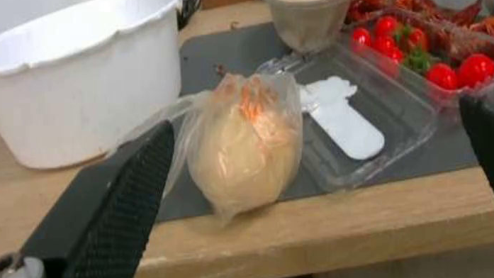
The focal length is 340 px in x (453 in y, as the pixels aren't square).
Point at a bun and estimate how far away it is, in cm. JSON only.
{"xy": [247, 149], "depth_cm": 23.2}
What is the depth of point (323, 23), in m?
0.41
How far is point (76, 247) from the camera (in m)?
0.07
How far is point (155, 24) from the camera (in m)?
0.35
